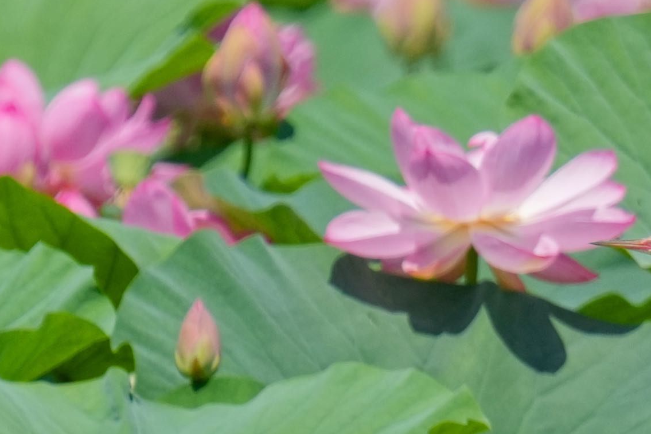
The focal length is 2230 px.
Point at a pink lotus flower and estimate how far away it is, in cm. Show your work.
Pixel: (478, 203)
Endpoints: (330, 222), (634, 218)
Size in the image = sqrt((634 - 330)**2 + (222 - 218)**2) = 304 px
True size ~ 22.8 cm
Depth = focal length * true size / size in the image = 2230 * 22.8 / 304 = 167.2 cm
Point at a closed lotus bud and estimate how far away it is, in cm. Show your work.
Pixel: (247, 72)
Endpoints: (238, 133), (255, 3)
Size in the image = sqrt((255 - 238)**2 + (133 - 3)**2) = 131 px
True size ~ 11.6 cm
Depth = focal length * true size / size in the image = 2230 * 11.6 / 131 = 197.5 cm
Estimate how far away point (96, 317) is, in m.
1.706
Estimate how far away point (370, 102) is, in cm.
205.3
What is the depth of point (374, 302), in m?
1.709
